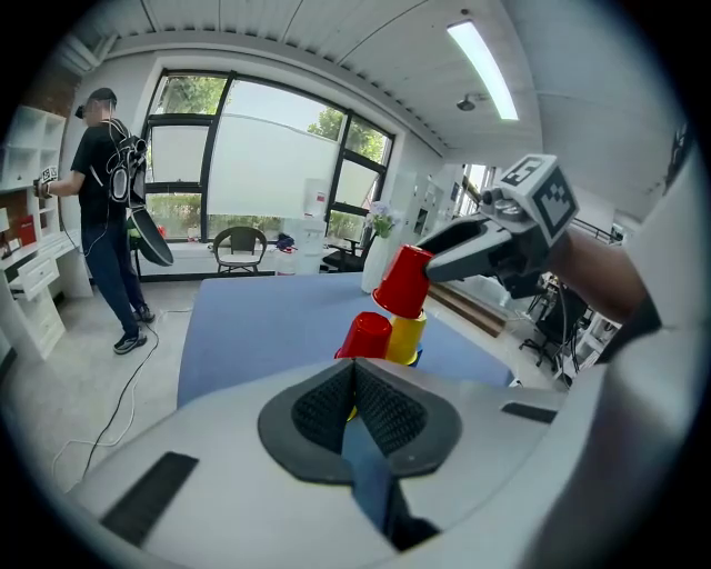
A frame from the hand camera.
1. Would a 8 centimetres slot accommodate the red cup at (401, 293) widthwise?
Yes
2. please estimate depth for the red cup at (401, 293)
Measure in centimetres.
19.1 centimetres
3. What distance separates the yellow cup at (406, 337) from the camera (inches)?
9.3 inches
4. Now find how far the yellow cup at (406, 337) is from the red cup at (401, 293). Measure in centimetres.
8.6 centimetres
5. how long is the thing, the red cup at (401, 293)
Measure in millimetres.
84 millimetres
